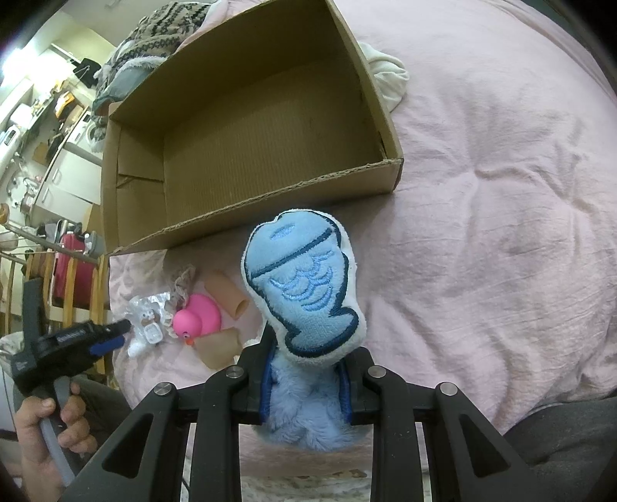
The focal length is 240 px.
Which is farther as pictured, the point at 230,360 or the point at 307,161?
the point at 307,161

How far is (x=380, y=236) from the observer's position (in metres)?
0.167

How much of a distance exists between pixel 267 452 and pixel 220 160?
0.290 meters

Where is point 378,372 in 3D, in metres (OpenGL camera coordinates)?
(0.025, -0.037, -0.076)

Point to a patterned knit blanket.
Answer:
(154, 42)

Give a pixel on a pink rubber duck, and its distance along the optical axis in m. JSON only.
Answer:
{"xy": [196, 316], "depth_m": 0.197}

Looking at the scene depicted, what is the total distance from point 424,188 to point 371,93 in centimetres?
9.5

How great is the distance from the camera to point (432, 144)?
17.7cm

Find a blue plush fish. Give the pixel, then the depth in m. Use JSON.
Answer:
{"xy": [303, 285], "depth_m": 0.074}

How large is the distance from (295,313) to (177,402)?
0.054 meters

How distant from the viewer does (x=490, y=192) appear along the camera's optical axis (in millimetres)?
143

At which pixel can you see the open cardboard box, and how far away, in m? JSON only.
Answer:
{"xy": [246, 128], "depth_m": 0.227}

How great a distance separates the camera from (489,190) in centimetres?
14.4

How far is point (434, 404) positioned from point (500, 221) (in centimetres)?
14.5

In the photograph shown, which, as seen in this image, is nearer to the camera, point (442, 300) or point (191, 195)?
point (442, 300)

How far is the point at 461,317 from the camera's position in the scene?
13.0cm

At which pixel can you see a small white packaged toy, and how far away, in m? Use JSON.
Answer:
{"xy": [148, 326], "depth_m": 0.219}

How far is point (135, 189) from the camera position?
229 mm

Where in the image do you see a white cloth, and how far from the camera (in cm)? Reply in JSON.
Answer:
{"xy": [387, 77], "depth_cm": 17.7}

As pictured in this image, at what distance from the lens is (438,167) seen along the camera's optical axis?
17.3cm

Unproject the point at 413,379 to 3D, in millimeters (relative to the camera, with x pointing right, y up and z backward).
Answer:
(66, -69, -124)

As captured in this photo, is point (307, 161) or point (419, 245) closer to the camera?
point (419, 245)

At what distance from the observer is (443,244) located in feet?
0.476
